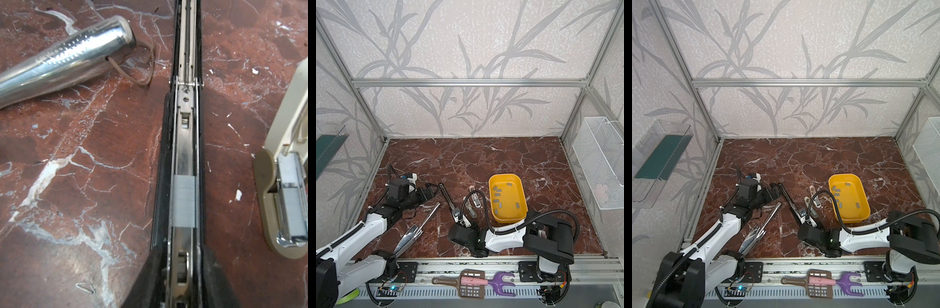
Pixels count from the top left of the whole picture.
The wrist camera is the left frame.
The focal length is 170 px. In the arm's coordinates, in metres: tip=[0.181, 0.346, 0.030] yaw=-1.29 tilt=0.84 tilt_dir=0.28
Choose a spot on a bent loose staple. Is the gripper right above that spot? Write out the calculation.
Bent loose staple: pixel (86, 287)
Going straight down, the gripper lands at: (177, 254)
Error right in the image: about -0.057 m
Error up in the image: about -0.019 m
Image right, in the arm's axes = (cos(yaw), sin(yaw)) = (cos(-1.29), sin(-1.29)) = (0.277, -0.961)
Image up, in the arm's axes = (-sin(yaw), cos(yaw)) = (0.961, 0.277)
Move = error right * image right + error up * image up = -0.057 * (0.277, -0.961) + (-0.019) * (0.961, 0.277) = (-0.034, 0.050) m
New position = tip + move = (0.181, 0.346) + (-0.034, 0.050) = (0.147, 0.396) m
Distance to move = sqrt((-0.034)^2 + 0.050^2) = 0.060 m
Lined up (within 0.02 m)? 0.060 >= 0.02, so no
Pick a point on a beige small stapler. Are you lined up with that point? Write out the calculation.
Beige small stapler: pixel (286, 165)
Going straight down, the gripper lands at: (177, 254)
Error right in the image: about 0.072 m
Error up in the image: about 0.048 m
Image right, in the arm's axes = (cos(yaw), sin(yaw)) = (cos(-1.29), sin(-1.29)) = (0.277, -0.961)
Image up, in the arm's axes = (-sin(yaw), cos(yaw)) = (0.961, 0.277)
Move = error right * image right + error up * image up = 0.072 * (0.277, -0.961) + 0.048 * (0.961, 0.277) = (0.066, -0.056) m
New position = tip + move = (0.181, 0.346) + (0.066, -0.056) = (0.247, 0.290) m
Distance to move = sqrt(0.066^2 + (-0.056)^2) = 0.087 m
Lined up (within 0.02 m)? 0.087 >= 0.02, so no
